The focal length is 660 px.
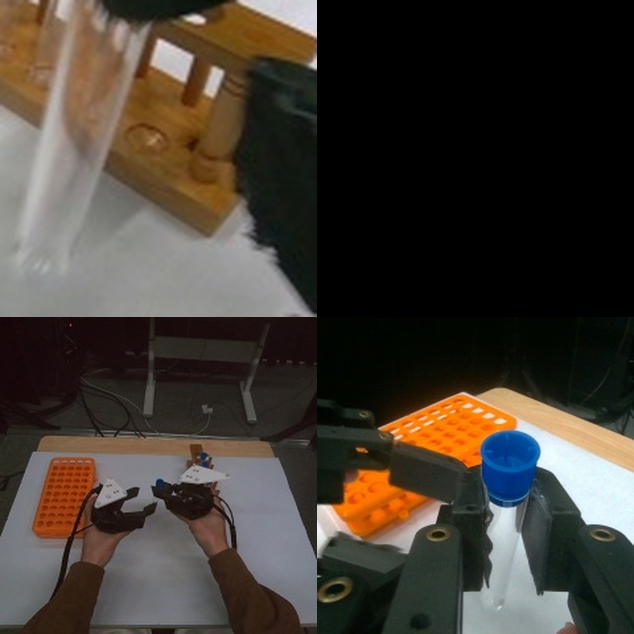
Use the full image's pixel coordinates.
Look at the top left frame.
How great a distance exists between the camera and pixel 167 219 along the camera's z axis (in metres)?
0.293

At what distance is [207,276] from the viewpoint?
0.909ft

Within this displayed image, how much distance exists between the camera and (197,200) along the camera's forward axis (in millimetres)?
285

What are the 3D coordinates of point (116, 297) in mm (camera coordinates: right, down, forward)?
(-17, 52, 259)

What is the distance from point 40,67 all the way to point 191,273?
121mm

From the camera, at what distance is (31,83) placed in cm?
31.4

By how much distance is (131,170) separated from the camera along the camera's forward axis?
29.5cm

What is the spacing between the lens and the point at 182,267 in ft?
0.909

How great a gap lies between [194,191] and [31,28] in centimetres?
13.0

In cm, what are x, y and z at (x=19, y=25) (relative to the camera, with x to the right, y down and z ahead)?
(-7.4, -7.2, 34.5)

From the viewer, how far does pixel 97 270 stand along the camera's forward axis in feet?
0.869

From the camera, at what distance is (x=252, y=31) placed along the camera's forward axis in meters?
0.254

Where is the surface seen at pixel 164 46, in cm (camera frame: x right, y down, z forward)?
(0.3, -6.5, 38.6)

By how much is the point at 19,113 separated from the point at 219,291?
0.121m

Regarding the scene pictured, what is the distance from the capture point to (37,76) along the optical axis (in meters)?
0.316
